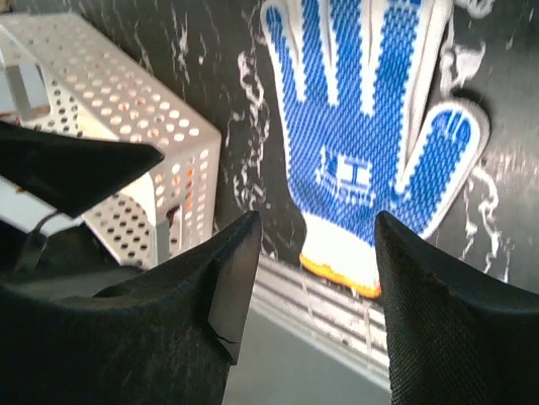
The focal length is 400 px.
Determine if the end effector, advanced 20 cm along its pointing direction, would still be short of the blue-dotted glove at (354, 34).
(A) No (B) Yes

A

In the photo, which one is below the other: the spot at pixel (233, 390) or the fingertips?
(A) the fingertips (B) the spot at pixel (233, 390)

B

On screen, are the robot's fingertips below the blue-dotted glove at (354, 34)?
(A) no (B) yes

B

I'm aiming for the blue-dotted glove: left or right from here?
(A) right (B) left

A

